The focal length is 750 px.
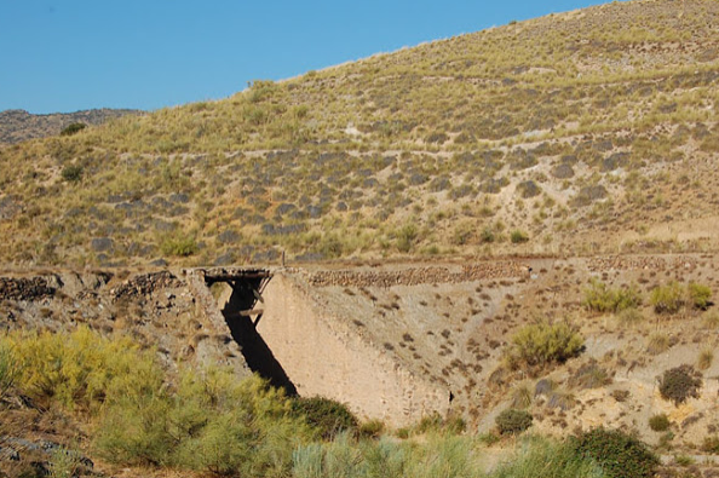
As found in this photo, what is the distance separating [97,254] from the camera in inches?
1486

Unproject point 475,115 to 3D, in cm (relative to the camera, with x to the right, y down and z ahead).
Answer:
(831, -888, 5354)

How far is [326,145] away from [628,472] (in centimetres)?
3899

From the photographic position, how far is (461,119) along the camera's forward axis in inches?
2103

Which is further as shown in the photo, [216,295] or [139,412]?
[216,295]

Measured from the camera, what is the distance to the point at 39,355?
14.0 m

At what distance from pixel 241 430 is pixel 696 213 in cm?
2796

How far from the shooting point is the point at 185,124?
60109 mm

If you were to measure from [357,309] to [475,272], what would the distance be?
5.76 metres

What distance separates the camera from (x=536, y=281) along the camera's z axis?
2794 centimetres

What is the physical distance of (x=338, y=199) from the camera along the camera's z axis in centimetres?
4366

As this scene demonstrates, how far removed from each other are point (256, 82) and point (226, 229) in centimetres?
3346

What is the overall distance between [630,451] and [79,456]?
1137 cm

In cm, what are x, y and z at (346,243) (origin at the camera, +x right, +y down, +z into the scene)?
(-63, 24, 3675)

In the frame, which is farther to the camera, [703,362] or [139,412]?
[703,362]

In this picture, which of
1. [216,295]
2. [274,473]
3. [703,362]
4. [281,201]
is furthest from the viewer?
[281,201]

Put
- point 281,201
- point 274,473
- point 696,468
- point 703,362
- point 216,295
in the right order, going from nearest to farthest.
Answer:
point 274,473 → point 696,468 → point 703,362 → point 216,295 → point 281,201

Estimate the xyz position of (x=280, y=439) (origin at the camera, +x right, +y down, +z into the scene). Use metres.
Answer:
(-1.22, 3.08, 11.43)

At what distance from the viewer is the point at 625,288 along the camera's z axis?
26.3m

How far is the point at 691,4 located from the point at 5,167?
6463 centimetres

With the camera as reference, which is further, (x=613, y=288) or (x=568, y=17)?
(x=568, y=17)

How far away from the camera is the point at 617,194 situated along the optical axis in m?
37.3

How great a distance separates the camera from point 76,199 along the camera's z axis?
147 feet
